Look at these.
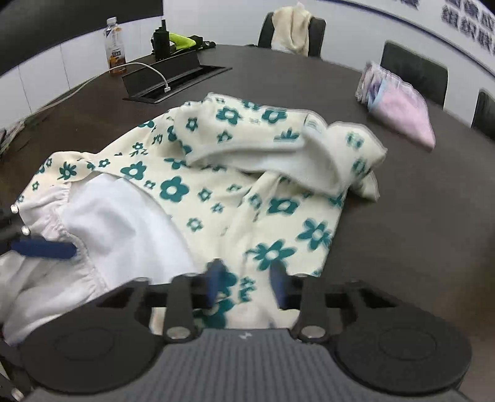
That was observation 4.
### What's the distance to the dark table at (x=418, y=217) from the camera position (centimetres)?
23.7

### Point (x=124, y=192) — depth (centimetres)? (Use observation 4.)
18.6

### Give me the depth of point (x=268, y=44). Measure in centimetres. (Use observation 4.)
150.1

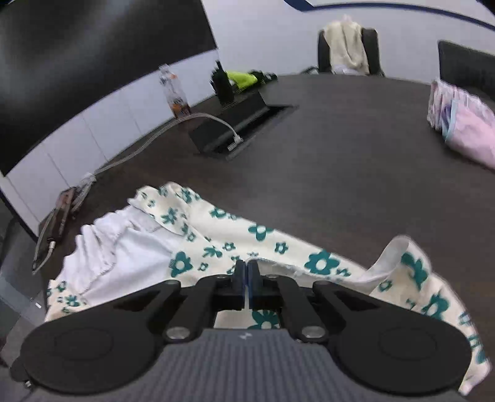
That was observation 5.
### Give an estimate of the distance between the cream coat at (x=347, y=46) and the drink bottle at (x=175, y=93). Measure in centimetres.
137.5

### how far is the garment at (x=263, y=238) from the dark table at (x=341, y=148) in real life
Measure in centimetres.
23.2

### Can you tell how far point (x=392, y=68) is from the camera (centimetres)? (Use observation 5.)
167.1

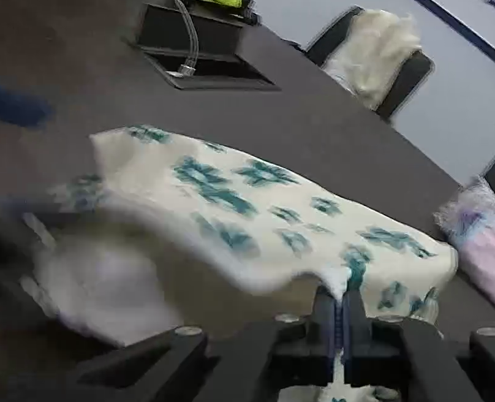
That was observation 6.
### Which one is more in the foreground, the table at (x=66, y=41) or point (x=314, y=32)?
table at (x=66, y=41)

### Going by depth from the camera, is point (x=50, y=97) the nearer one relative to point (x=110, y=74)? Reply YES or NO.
YES

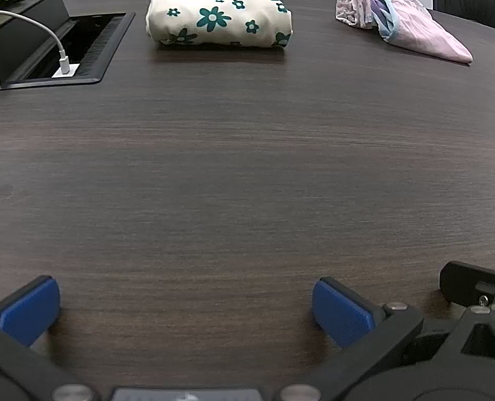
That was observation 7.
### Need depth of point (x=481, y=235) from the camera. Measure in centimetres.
20.8

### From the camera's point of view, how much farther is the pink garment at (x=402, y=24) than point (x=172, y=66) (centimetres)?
14.2

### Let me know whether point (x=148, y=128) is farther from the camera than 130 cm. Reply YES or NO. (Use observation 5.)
YES

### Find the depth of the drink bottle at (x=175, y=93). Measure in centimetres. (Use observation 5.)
68.5

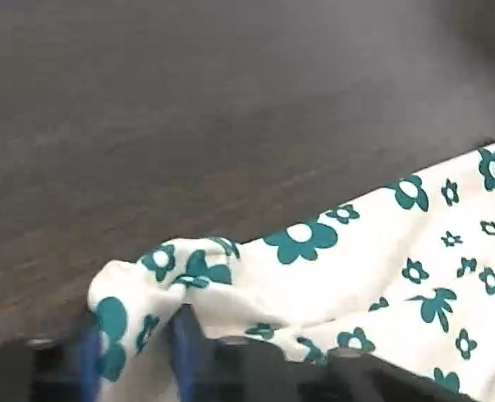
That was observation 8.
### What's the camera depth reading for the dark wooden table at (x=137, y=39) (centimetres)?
29.1

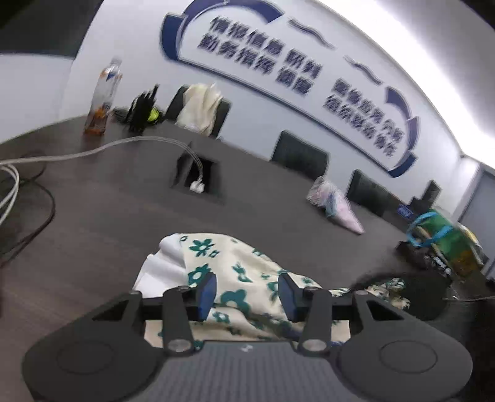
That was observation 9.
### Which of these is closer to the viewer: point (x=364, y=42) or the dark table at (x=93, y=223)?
dark table at (x=93, y=223)

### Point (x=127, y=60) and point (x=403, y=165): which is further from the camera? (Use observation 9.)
point (x=403, y=165)

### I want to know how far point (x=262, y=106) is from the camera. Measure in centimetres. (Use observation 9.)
244.2

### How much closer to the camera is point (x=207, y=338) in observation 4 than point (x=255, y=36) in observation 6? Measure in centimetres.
97.7

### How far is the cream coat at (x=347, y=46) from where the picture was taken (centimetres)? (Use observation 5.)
125.1

